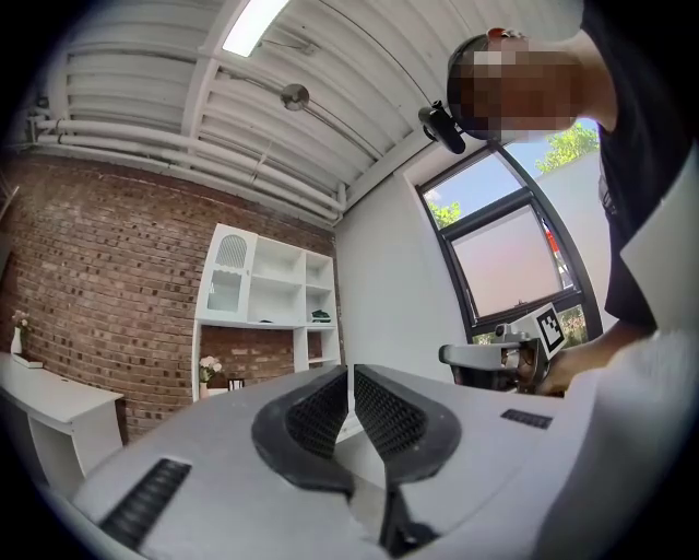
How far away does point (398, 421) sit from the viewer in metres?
0.063

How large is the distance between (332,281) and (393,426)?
148.5 cm

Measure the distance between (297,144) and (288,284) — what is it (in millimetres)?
1458

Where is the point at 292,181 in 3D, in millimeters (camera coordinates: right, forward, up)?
(-566, 1415, 962)

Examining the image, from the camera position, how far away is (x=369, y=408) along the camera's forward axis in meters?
0.085

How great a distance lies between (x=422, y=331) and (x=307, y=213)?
5.677ft

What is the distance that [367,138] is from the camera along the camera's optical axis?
4.657 ft

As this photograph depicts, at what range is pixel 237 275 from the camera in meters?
0.975

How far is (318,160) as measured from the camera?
5.274ft

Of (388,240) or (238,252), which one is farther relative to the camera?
(388,240)

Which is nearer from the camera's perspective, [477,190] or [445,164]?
[477,190]

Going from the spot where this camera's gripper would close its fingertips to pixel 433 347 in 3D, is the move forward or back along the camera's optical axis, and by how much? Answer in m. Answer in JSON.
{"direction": "forward", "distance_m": 0.993}

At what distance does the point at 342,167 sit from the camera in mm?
1741

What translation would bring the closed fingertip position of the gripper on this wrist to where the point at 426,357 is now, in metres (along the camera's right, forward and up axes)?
(0.565, 1.009, -0.529)

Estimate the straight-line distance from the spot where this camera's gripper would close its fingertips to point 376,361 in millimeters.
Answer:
1496

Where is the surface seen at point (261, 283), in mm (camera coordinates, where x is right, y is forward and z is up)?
(-690, 1192, -29)

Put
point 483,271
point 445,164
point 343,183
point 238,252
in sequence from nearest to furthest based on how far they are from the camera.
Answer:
point 238,252, point 483,271, point 445,164, point 343,183

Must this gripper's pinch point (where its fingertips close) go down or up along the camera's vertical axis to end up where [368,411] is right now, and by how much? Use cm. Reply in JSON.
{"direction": "down", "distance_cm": 2.8}

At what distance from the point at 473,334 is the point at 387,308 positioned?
0.739 m

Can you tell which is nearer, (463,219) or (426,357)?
(426,357)

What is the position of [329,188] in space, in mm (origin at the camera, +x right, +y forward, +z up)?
(-277, 1983, 1192)

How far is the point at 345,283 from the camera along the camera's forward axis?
1.897 meters

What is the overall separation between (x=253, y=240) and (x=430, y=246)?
1.387m

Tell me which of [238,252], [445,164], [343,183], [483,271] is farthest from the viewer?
[343,183]

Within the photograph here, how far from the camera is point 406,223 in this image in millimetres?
1456

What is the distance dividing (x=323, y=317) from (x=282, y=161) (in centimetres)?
174.3

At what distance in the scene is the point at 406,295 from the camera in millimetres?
1337
